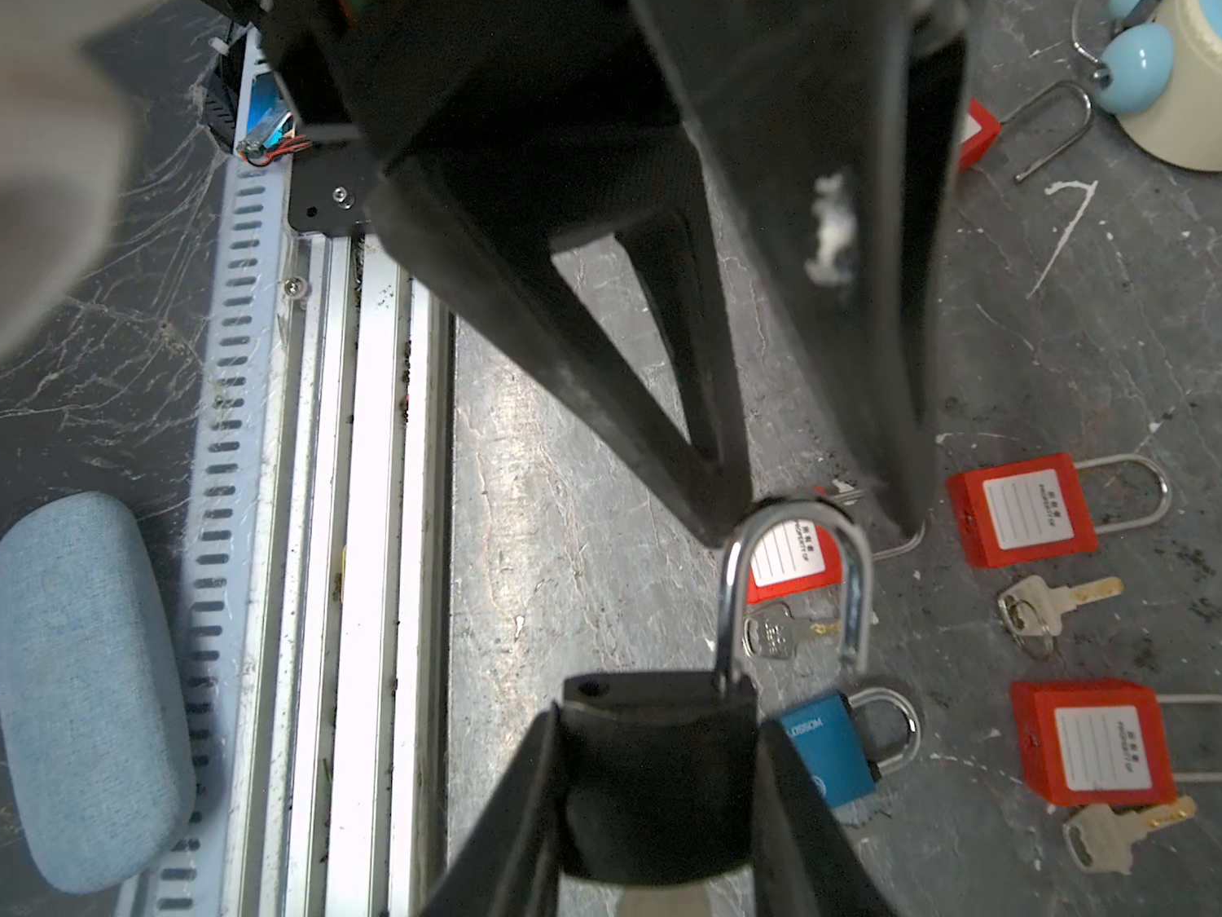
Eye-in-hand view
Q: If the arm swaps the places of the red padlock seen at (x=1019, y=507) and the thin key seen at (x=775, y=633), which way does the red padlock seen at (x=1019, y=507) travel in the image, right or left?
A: left
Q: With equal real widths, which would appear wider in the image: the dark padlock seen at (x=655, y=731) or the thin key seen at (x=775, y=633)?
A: the dark padlock
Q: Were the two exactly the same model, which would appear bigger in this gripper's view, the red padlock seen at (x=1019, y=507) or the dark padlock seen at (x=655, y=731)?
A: the dark padlock
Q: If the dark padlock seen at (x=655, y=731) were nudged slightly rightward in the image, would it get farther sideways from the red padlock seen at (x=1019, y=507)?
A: no
